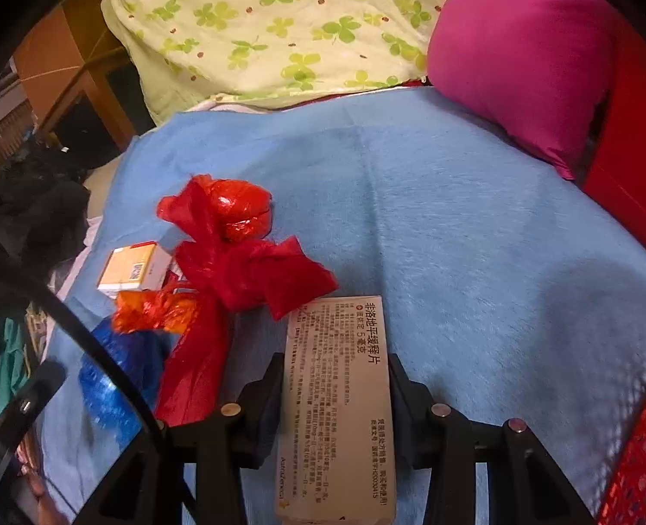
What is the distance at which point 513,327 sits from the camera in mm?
118

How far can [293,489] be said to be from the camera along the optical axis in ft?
0.220

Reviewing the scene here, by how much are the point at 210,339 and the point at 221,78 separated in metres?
0.689

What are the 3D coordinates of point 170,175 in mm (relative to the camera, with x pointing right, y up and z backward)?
(-275, 162, -405)

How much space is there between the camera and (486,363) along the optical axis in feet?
0.366

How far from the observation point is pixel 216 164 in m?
0.379

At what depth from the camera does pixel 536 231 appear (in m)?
0.151

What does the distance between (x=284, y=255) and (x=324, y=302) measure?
33 millimetres

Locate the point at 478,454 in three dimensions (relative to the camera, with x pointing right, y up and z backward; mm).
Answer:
(48, -58, -55)

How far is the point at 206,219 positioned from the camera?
172 millimetres

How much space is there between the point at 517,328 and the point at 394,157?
7.60 inches

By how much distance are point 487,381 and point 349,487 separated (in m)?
0.088

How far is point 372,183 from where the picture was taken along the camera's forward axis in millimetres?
221

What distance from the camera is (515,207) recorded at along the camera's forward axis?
16.8 centimetres

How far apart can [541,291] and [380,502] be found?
15.0 cm

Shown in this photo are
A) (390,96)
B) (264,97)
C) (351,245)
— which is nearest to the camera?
(351,245)

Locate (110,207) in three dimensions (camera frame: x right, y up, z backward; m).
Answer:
(-0.437, 0.128, -0.410)

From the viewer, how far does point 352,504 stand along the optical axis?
0.061 meters

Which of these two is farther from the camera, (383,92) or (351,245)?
(383,92)

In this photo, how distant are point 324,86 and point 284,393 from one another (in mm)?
629

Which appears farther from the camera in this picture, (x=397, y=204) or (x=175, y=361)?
(x=397, y=204)

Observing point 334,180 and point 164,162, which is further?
point 164,162

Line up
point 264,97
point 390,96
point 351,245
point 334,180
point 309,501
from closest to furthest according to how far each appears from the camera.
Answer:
point 309,501
point 351,245
point 334,180
point 390,96
point 264,97
